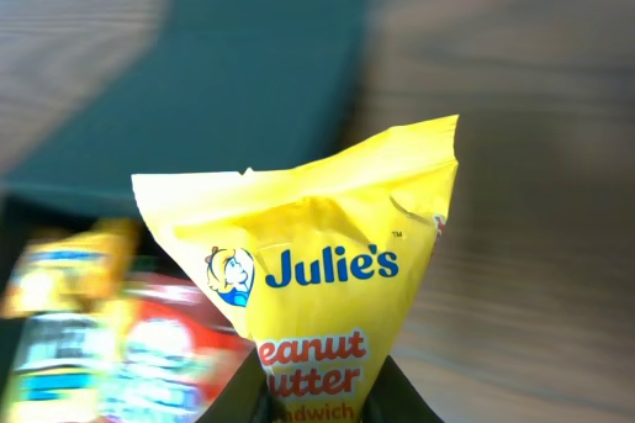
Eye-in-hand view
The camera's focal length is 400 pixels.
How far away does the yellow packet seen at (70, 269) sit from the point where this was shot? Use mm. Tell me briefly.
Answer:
Measured from the camera, the yellow packet seen at (70, 269) is 228 mm away.
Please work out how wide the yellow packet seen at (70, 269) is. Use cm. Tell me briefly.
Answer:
The width across the yellow packet seen at (70, 269) works out to 4.3 cm.
